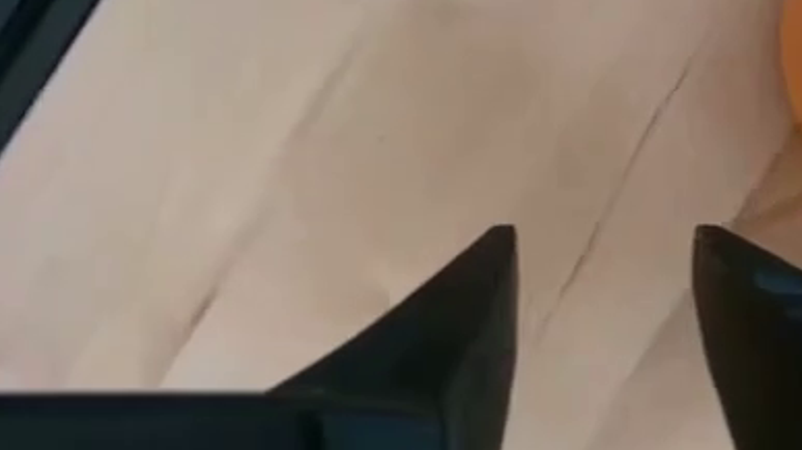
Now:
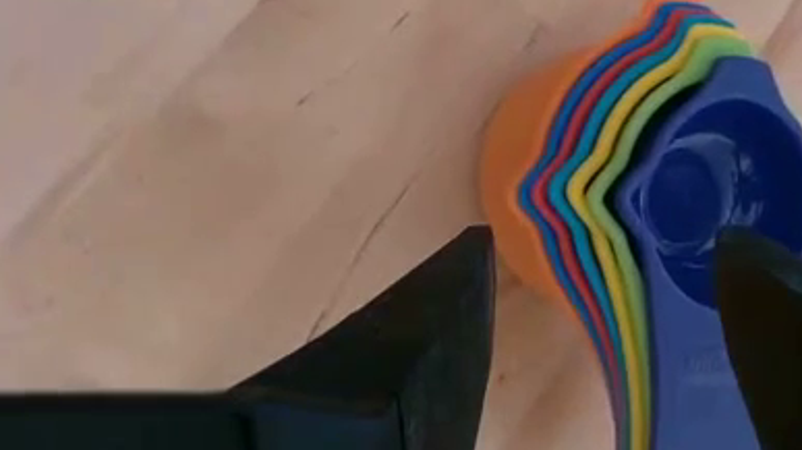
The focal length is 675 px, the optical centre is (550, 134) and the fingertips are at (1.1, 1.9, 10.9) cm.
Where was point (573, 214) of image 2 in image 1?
out of view
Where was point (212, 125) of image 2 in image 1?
[460, 12]
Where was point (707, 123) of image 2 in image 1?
out of view
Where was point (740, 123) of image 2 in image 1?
out of view
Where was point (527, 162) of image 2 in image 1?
out of view
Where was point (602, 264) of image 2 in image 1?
out of view
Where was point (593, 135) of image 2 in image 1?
out of view
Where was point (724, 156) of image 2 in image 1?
out of view
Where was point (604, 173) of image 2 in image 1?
out of view
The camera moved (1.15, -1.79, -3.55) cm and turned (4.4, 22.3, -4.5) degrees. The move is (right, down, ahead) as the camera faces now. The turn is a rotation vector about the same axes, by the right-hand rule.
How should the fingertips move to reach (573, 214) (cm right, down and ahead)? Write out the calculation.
Same point in image 1: out of view, so can't triangulate
Estimated depth ≈ 14.8 cm
Right of the camera = (x − centre x) × depth ÷ focal length = (573 − 550) × 14.8 ÷ 675 = 0.5 cm
Down from the camera = (y − centre y) × depth ÷ focal length = (214 − 134) × 14.8 ÷ 675 = 1.8 cm
From the fingertips = (right, down, depth) − fingertips = (0.5, 1.8, 14.8) − (1.1, 1.9, 10.9) = (-0.6, -0.1, 3.9) cm
Would closing now pinch that exact spot? no
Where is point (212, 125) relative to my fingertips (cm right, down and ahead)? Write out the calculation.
Same point in image 1: (460, 12)
Lens distortion: small
Without the rotation = (460, 12) rotated by (-4.4, -22.3, 4.5) degrees = (175, 34)
Shift in y = 34 − 125 = -91 px
Pixels from centre = 34 − 134 = -100 px
Depth = (focal length × move down − pixels from centre × move ahead) ÷ shift = (675 × (-1.79) − (-100) × (-3.55)) ÷ (-91) = (-1208.25 − 355) ÷ (-91) = -1563.25 ÷ (-91) = 17.2 cm
Right of the camera = (x − centre x) × depth ÷ focal length = (212 − 550) × 17.2 ÷ 675 = -8.6 cm
Down from the camera = (y − centre y) × depth ÷ focal length = (125 − 134) × 17.2 ÷ 675 = -0.2 cm
From the fingertips = (right, down, depth) − fingertips = (-8.6, -0.2, 17.2) − (1.1, 1.9, 10.9) = (-9.7, -2.1, 6.3) cm
Would closing now pinch that exact spot? no
